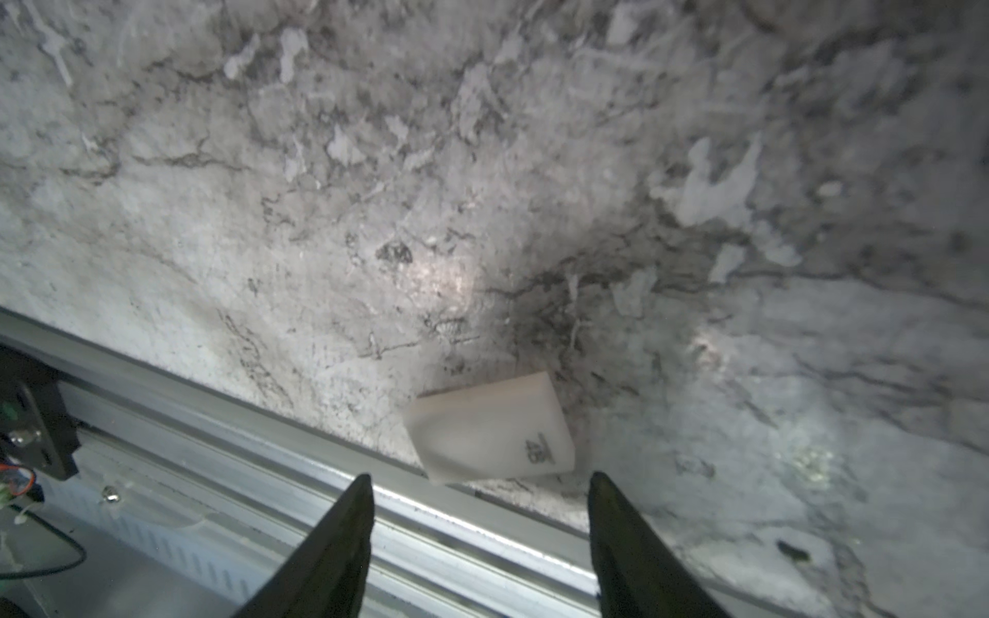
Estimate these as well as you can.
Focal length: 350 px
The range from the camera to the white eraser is 9 cm.
